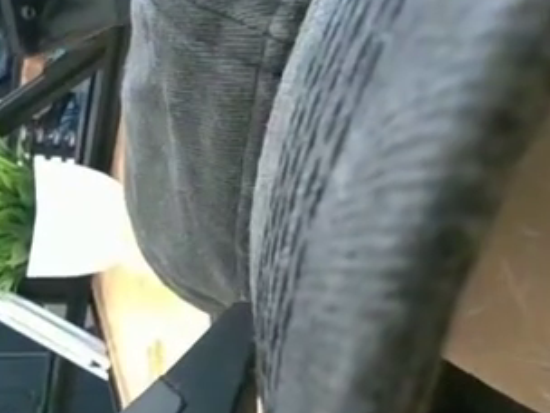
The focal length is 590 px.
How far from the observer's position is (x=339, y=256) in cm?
6.0

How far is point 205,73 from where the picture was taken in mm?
130

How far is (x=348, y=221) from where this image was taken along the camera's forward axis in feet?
0.20

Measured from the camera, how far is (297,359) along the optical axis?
2.54 inches

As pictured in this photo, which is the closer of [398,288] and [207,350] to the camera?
[398,288]

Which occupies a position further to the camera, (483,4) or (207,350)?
(207,350)

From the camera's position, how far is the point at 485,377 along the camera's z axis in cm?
10.9

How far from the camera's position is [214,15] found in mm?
126

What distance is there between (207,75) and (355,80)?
0.07 m

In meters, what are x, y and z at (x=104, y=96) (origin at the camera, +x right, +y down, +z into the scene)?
(-0.100, -0.064, 0.342)

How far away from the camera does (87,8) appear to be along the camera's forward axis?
218 millimetres

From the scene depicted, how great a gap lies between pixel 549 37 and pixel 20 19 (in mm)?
210

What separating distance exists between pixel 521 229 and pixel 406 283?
0.06 meters

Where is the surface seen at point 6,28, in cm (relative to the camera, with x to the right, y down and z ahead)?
(-10.0, -6.6, 21.7)

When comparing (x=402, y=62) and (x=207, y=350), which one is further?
(x=207, y=350)

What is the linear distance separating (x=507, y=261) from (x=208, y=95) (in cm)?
7.0

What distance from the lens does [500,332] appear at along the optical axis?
0.11 meters

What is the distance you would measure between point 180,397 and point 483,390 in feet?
0.12

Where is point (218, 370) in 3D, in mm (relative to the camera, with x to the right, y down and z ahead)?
(-8, 21, 76)

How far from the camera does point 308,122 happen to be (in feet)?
0.24
